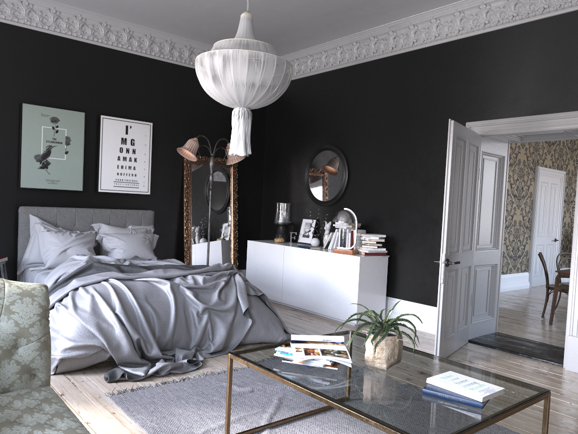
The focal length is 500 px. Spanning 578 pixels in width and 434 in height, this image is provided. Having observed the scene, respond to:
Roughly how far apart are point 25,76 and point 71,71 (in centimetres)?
57

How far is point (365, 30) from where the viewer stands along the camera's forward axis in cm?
683

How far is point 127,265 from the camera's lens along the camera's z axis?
17.3ft

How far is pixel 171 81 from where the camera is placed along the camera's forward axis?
757 centimetres

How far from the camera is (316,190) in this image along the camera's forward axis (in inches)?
303

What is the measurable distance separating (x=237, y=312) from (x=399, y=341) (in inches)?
99.9

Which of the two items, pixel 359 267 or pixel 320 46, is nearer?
pixel 359 267

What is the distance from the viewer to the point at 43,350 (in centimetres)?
276

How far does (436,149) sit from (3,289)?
494 cm

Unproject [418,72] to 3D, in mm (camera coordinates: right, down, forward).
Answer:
(1637, -1949, 6323)

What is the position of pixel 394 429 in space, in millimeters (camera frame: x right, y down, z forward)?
(443, 846, 2096)

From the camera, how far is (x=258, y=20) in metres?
6.65

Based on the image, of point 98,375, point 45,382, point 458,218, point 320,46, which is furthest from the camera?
point 320,46

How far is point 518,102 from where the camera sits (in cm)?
535

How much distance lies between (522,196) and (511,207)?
482 millimetres

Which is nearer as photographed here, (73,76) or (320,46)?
(73,76)

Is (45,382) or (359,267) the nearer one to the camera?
(45,382)

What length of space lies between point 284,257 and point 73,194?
3.02m

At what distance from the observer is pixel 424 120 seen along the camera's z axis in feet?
20.5

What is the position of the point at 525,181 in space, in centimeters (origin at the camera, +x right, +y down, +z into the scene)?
(480, -92, 1014)

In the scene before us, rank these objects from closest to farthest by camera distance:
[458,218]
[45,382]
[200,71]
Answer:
1. [45,382]
2. [200,71]
3. [458,218]

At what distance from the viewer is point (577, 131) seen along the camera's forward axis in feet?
16.6

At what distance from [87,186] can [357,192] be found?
374 cm
